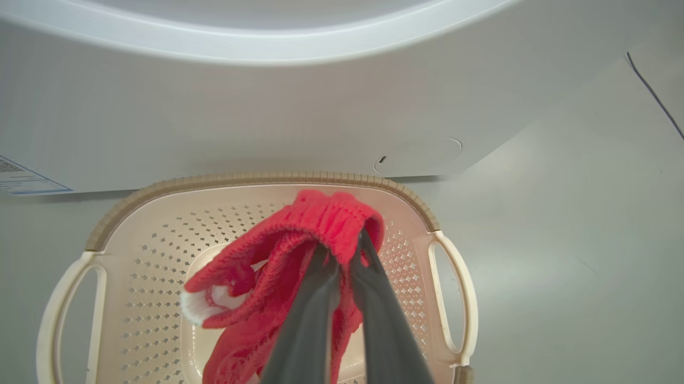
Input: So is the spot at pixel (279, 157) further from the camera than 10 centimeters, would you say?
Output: Yes
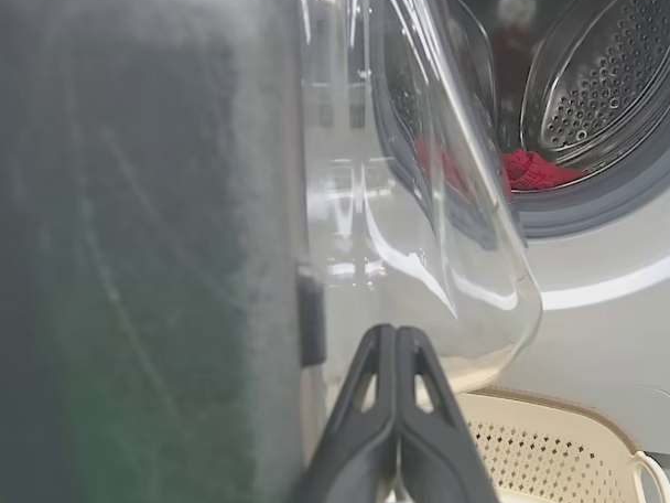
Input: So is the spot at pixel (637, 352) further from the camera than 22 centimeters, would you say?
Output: Yes
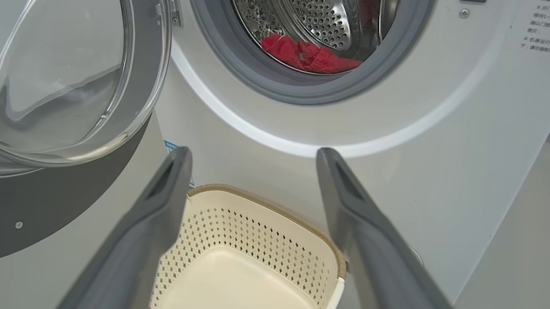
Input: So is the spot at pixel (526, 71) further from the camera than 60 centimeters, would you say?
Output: No
